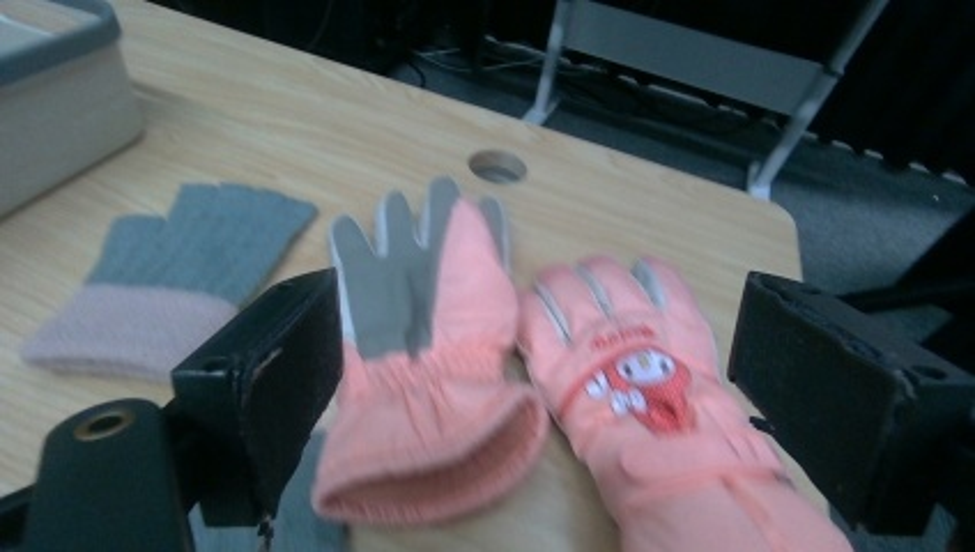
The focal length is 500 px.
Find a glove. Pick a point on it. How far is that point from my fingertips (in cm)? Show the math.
Where the fingertips would meet: pixel (526, 304), depth ~ 11.2 cm
Glove: pixel (700, 493), depth ~ 19.3 cm
Ahead = object depth - fingertip depth = 19.3 - 11.2 = 8.1 cm
Right of the fingertips ~ 7.4 cm
Down from the fingertips ~ 7.8 cm
Total distance = sqrt(ahead**2 + right**2 + down**2) = sqrt(8.1**2 + 7.4**2 + 7.8**2) = 13.5 cm
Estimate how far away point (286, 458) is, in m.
0.073
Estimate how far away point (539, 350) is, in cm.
25.8
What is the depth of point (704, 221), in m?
0.406
